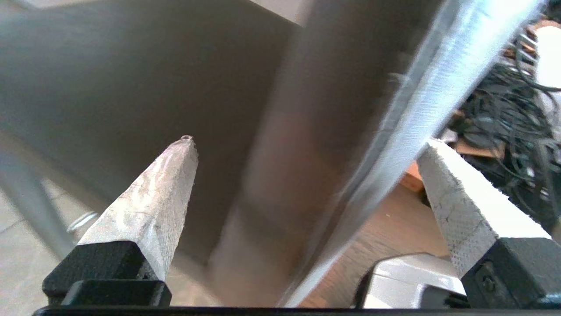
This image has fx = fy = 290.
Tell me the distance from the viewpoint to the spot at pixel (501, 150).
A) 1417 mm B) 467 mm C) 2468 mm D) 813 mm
D)
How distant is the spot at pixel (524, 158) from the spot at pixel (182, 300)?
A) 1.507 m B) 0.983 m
B)
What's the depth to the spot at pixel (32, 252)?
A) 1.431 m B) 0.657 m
B)
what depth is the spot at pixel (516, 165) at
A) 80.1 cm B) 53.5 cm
A)
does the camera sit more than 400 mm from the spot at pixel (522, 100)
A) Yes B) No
A)
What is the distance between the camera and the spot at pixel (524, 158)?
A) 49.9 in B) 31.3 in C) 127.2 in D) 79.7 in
B)
